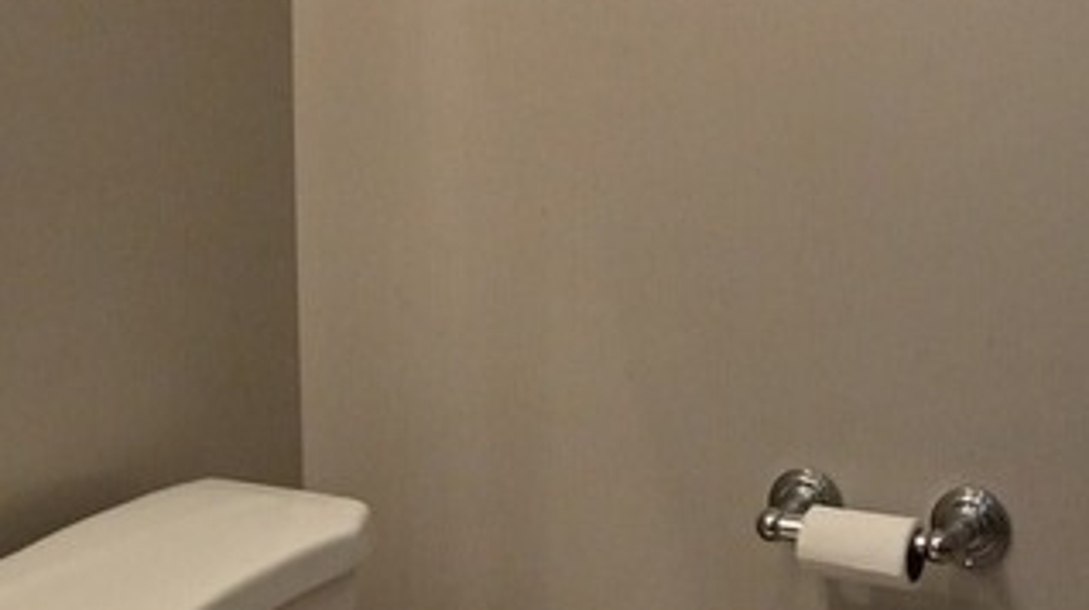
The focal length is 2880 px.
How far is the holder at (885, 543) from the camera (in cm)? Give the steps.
Opposite edges: (756, 519), (1013, 543)
Actual size ≈ 22.4 cm
Apparent size = sqrt((1013 - 756)^2 + (543 - 519)^2) = 258 px
Depth = focal length * actual size / apparent size = 2880 * 22.4 / 258 = 250.0 cm
